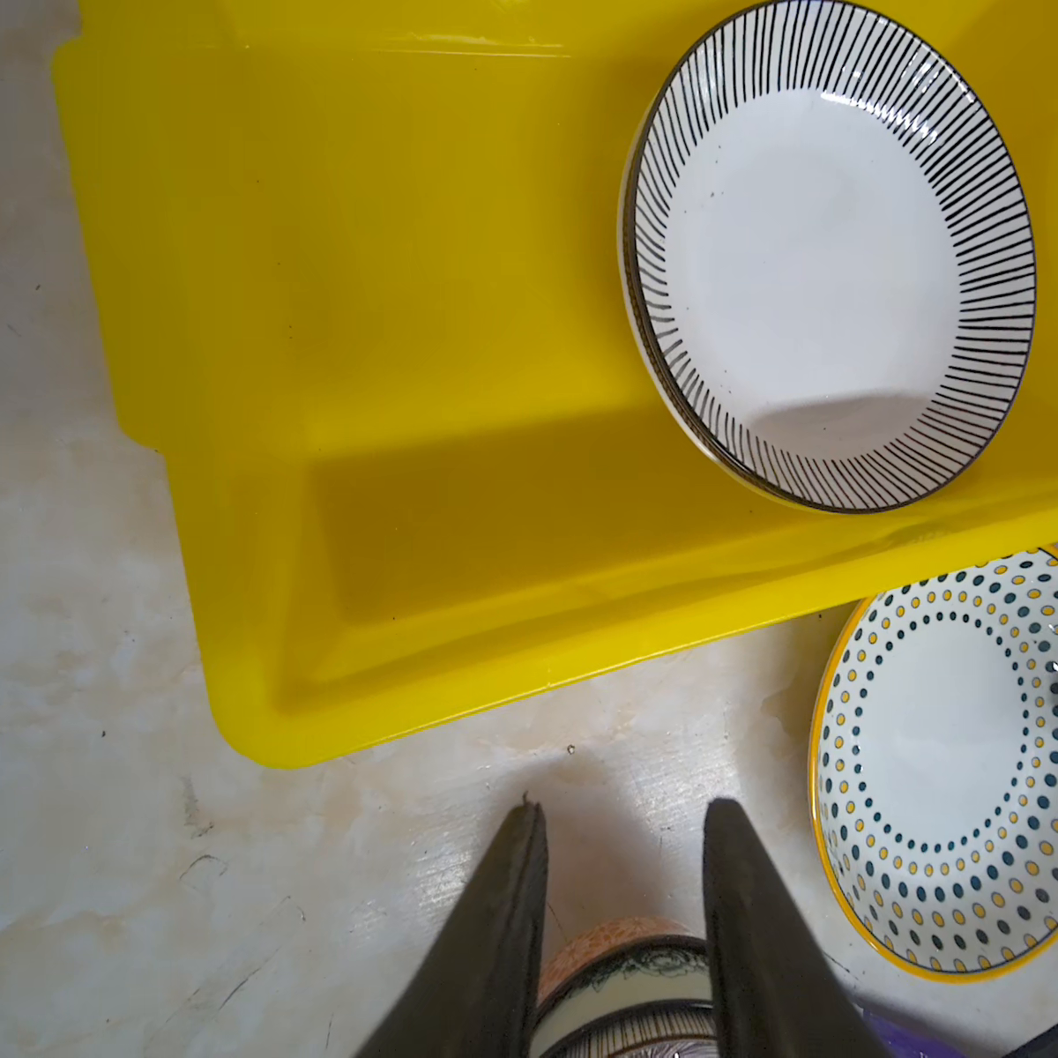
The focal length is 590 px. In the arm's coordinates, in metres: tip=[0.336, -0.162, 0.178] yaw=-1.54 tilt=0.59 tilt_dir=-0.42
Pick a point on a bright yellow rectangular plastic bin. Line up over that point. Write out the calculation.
Bright yellow rectangular plastic bin: pixel (460, 519)
Where the gripper would land: (500, 658)
Error right in the image ≈ -0.017 m
Error up in the image ≈ 0.056 m
Image right, in the arm's axes = (cos(yaw), sin(yaw)) = (cos(-1.54), sin(-1.54)) = (0.031, -1.000)
Image up, in the arm's axes = (-sin(yaw), cos(yaw)) = (1.000, 0.031)
Move = error right × image right + error up × image up = -0.017 × (0.031, -1.000) + 0.056 × (1.000, 0.031) = (0.055, 0.019) m
New position = tip + move = (0.336, -0.162) + (0.055, 0.019) = (0.391, -0.143) m
Length of the move = √(0.055² + 0.019²) = 0.058 m
Lined up already (within 0.02 m)? 0.058 ≥ 0.02, so no
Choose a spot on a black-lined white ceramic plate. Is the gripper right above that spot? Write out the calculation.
Black-lined white ceramic plate: pixel (830, 236)
Where the gripper would land: (500, 658)
Error right in the image ≈ 0.151 m
Error up in the image ≈ 0.182 m
Image right, in the arm's axes = (cos(yaw), sin(yaw)) = (cos(-1.54), sin(-1.54)) = (0.031, -1.000)
Image up, in the arm's axes = (-sin(yaw), cos(yaw)) = (1.000, 0.031)
Move = error right × image right + error up × image up = 0.151 × (0.031, -1.000) + 0.182 × (1.000, 0.031) = (0.187, -0.145) m
New position = tip + move = (0.336, -0.162) + (0.187, -0.145) = (0.523, -0.307) m
Length of the move = √(0.187² + (-0.145)²) = 0.237 m
Lined up (within 0.02 m)? 0.237 ≥ 0.02, so no
